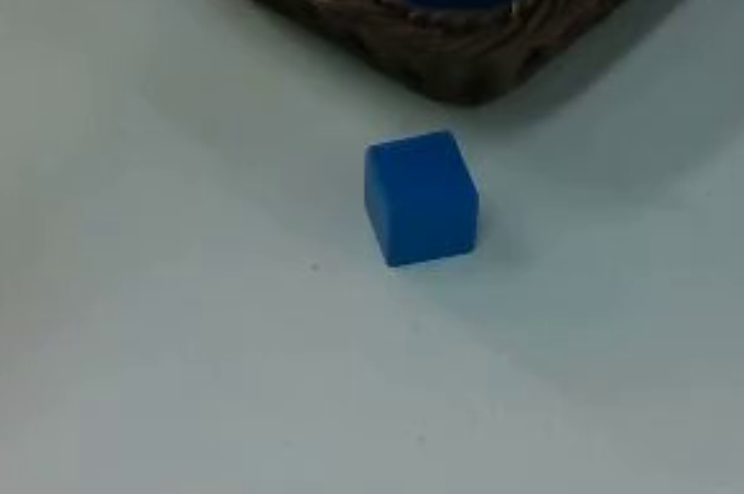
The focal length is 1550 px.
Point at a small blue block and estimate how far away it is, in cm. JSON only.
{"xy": [416, 182], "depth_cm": 48.4}
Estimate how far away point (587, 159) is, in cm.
52.7
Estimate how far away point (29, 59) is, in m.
0.567
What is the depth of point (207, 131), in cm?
54.0
